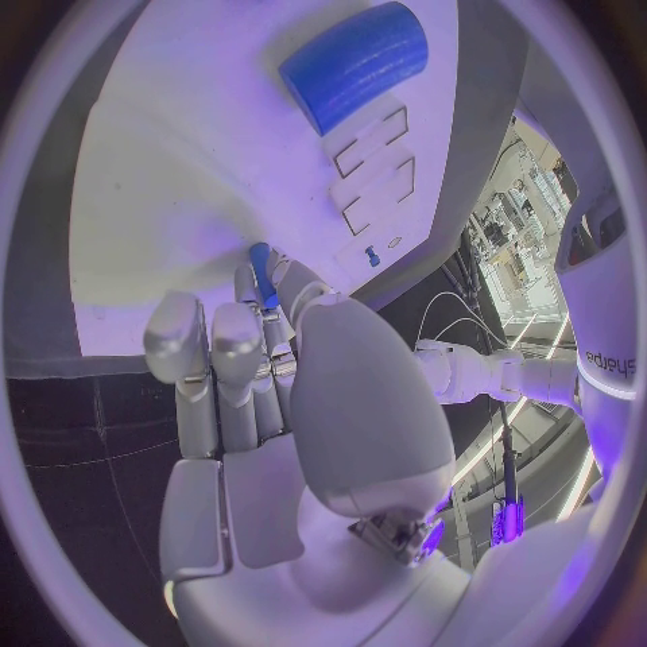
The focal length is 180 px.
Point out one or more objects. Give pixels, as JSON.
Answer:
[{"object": "small blue peg", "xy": [263, 274]}]

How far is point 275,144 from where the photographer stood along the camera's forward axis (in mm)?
82

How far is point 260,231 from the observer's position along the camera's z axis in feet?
0.429

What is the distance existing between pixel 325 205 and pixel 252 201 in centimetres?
6.0

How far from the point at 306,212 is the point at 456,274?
2.595 feet

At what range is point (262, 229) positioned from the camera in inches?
5.12

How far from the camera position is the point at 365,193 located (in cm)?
12.1

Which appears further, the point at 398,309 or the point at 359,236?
the point at 398,309

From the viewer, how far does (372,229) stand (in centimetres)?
18.9

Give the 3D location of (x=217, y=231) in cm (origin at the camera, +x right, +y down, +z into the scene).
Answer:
(-7.0, -5.1, 11.0)

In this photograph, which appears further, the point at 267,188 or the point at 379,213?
the point at 379,213

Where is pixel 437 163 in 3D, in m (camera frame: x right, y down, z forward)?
(0.123, -0.131, 0.136)

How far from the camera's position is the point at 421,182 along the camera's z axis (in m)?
0.153

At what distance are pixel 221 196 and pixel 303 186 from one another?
5.6cm

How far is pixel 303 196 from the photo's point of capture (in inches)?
4.78

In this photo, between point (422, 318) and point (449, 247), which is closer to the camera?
point (449, 247)

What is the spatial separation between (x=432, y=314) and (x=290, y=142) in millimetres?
763

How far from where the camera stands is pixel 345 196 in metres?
0.119
